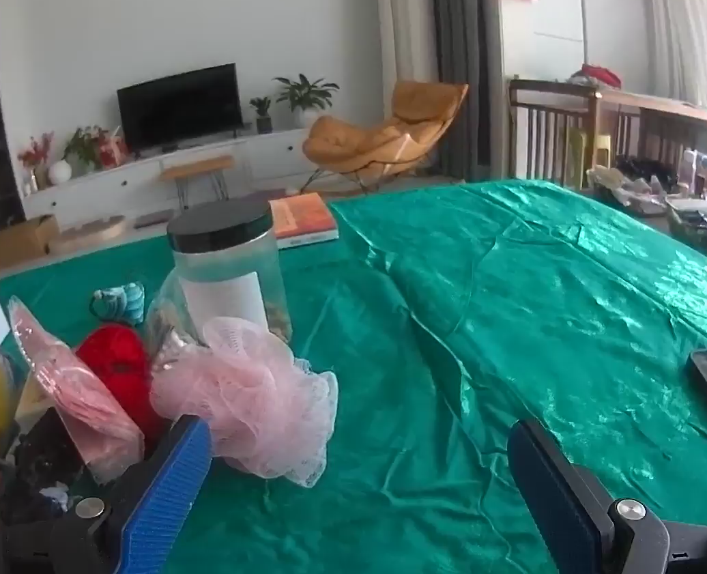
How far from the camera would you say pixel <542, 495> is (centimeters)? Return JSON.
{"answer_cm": 8.2}
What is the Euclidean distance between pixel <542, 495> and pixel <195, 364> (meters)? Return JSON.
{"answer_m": 0.190}
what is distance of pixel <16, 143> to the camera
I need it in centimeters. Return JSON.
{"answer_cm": 222.8}
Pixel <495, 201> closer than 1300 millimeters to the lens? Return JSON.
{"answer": true}
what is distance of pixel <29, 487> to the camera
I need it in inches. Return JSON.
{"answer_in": 6.5}
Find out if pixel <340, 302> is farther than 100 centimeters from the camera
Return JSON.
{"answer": false}
